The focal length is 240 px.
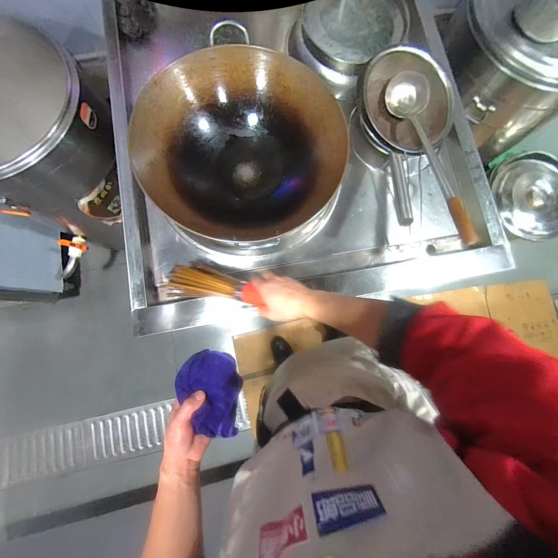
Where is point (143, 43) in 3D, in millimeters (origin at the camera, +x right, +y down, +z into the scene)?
(-434, -754, 765)

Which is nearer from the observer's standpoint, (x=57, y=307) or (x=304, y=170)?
(x=304, y=170)

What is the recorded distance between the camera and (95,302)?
1369 mm

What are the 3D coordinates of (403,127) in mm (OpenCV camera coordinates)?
(379, -460, 726)

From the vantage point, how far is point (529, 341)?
1.54 metres

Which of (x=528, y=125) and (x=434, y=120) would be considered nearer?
(x=434, y=120)

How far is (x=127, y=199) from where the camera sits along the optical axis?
64.6 cm

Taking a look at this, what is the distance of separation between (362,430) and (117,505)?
1691 millimetres

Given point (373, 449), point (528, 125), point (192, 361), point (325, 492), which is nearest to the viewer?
point (325, 492)

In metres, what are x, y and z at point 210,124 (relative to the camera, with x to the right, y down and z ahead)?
(-0.189, -0.425, 0.657)

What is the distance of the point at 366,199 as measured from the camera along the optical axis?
2.335 feet

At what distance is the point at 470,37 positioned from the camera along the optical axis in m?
0.81

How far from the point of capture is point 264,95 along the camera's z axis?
0.65 m

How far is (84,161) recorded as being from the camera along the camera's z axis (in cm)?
79.6

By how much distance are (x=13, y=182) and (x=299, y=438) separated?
1.10m

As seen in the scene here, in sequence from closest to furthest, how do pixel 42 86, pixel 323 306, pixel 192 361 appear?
pixel 323 306
pixel 192 361
pixel 42 86

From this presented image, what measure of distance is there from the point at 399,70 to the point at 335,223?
0.45 metres

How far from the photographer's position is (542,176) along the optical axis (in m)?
1.01

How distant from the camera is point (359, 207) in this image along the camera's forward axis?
27.95 inches

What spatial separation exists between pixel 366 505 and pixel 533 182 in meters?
1.46

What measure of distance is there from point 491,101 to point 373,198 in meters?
0.68

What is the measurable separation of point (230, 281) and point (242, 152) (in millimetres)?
415

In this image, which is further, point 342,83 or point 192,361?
point 342,83
